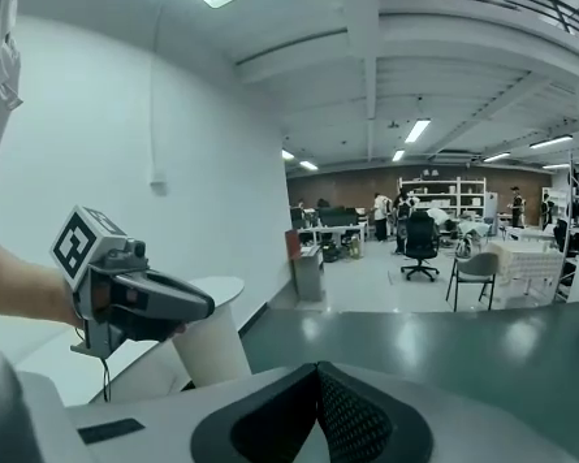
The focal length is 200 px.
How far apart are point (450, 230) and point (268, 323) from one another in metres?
4.484

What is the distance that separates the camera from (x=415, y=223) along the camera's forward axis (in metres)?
2.811

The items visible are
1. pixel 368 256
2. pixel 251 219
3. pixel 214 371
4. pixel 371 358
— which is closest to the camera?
pixel 214 371

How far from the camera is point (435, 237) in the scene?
2656 millimetres

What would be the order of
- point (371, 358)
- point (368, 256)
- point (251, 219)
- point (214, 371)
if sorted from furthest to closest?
point (368, 256), point (251, 219), point (371, 358), point (214, 371)

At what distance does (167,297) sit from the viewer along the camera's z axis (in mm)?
160

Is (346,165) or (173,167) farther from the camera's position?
(346,165)

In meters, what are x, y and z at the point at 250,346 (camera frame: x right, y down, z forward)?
(-0.332, 0.897, 1.391)

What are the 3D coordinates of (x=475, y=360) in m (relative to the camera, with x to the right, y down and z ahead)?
(1.167, 0.774, 0.738)

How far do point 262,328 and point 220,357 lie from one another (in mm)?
1024

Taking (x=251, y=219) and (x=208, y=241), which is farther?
(x=251, y=219)

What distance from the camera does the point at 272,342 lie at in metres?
1.405

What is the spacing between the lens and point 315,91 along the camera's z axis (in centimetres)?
233.4

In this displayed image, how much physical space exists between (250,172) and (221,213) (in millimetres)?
611

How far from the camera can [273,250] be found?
2.254 meters

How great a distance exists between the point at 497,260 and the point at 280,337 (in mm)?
2214

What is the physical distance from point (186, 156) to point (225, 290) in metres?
0.995

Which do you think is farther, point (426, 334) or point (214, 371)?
point (426, 334)

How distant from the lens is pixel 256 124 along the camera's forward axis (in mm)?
2091

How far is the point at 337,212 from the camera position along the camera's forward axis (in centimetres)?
426.9

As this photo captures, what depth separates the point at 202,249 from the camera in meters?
1.335

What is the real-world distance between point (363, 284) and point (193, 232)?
2359mm

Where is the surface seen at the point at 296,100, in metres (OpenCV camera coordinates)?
(0.050, -1.784, 2.523)
